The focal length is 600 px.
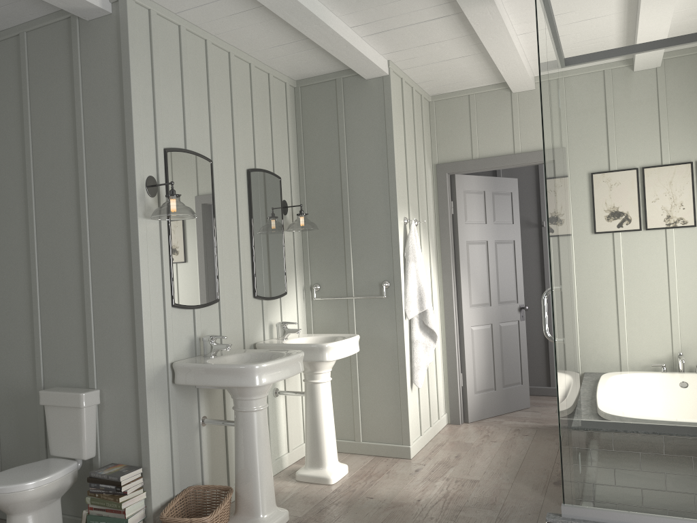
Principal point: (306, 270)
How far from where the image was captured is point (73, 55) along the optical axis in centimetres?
315

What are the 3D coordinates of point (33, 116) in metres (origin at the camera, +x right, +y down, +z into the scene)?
(-1.50, -0.85, 3.31)

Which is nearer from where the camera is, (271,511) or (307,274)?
(271,511)

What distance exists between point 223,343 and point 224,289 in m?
0.32

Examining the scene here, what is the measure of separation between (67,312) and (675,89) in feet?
9.46

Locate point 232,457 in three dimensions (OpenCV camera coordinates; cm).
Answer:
(-44, 111, 357)

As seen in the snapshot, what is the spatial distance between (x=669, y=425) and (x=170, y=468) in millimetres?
2266

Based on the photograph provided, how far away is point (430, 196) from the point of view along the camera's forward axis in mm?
5013

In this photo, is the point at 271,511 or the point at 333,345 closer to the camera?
the point at 271,511

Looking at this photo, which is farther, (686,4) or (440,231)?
(440,231)

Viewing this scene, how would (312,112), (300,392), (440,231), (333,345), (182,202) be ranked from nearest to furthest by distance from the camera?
(182,202) < (333,345) < (300,392) < (312,112) < (440,231)

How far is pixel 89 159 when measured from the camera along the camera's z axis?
312 cm

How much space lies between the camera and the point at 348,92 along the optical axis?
436 centimetres

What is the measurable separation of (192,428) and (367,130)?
2.37m

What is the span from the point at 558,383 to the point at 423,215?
113 inches

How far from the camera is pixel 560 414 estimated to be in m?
2.02

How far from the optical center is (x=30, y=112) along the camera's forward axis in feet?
10.9

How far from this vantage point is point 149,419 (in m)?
2.96

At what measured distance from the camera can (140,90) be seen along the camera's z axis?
304 centimetres

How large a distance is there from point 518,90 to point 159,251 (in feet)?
10.6

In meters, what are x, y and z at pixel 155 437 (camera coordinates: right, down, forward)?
(-0.75, 0.83, 3.00)

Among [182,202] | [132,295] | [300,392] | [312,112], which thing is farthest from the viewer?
[312,112]

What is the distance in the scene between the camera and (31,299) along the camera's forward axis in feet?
11.0
